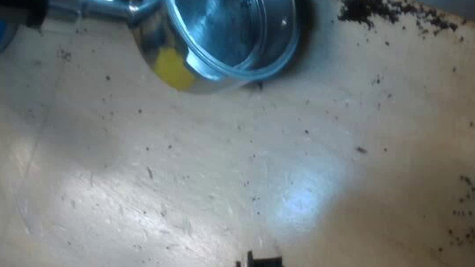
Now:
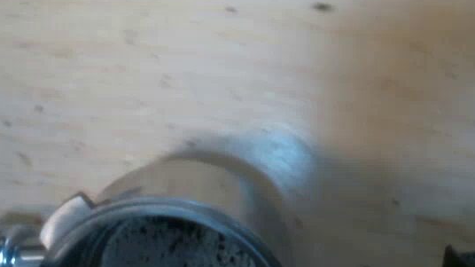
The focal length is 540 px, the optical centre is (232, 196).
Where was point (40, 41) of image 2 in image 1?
[183, 106]
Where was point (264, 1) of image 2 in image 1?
[325, 131]
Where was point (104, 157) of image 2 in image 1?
[197, 188]
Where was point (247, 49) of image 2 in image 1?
[306, 155]
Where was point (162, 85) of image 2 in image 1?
[247, 158]
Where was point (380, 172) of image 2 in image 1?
[361, 256]
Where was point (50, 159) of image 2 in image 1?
[164, 177]
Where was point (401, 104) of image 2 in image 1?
[387, 220]
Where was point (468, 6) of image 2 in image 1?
[445, 177]
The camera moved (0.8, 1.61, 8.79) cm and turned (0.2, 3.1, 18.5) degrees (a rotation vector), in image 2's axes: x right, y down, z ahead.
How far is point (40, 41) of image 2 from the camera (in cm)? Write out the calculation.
Same point in image 1: (183, 106)
Lens distortion: small
Without the rotation = (183, 106) rotated by (-0.2, -3.1, -18.5) degrees = (128, 132)
Shift in y = 132 - 41 = 91 px
Pixels from centre = 132 - 196 = -64 px
Depth = (focal length · move down - pixels from centre · move ahead) / shift = (540 · 1.61 - (-64) · 8.79) / 91 = (869.4 - (-562.56)) / 91 = 1431.96 / 91 = 15.7 cm
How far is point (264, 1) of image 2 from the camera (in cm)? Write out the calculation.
Same point in image 1: (325, 131)
Lens distortion: small
Without the rotation = (325, 131) rotated by (-0.2, -3.1, -18.5) degrees = (271, 112)
Shift in y = 112 - 1 = 111 px
Pixels from centre = 112 - 196 = -84 px
Depth = (focal length · move down - pixels from centre · move ahead) / shift = (540 · 1.61 - (-84) · 8.79) / 111 = (869.4 - (-738.36)) / 111 = 1607.76 / 111 = 14.5 cm
